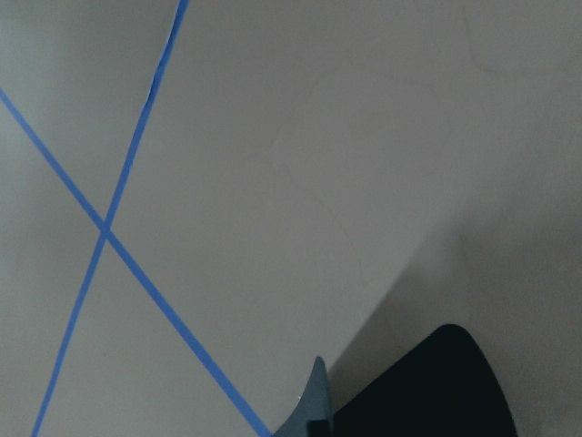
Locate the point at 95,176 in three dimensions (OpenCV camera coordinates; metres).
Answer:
(-0.171, -0.036, 0.365)

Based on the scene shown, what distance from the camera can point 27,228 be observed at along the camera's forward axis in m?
0.45

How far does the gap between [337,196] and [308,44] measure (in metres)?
0.09

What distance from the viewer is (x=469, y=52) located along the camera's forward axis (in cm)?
18.5

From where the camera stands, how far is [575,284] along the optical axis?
167mm

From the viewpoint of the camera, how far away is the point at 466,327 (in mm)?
192

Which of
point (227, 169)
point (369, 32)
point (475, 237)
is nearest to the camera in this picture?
point (475, 237)

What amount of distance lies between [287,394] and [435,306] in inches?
4.35

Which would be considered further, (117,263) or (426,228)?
(117,263)

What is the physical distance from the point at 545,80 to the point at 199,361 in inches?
10.40

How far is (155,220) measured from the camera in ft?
1.05

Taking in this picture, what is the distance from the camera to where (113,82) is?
1.122ft

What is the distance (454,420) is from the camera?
187mm

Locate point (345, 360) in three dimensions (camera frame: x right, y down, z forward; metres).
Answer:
(0.029, 0.079, 0.230)

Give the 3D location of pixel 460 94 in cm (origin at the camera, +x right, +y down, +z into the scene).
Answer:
(7.6, -5.5, 18.8)

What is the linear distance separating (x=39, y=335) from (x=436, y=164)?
1.444ft

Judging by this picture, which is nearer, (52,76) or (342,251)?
(342,251)

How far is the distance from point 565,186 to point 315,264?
12.6 cm

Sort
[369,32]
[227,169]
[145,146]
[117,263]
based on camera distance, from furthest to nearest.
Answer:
[117,263] > [145,146] > [227,169] > [369,32]

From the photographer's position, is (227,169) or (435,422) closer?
(435,422)

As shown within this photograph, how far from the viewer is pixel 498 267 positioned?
0.18m

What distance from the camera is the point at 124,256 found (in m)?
0.34

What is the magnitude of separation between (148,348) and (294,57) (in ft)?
0.80
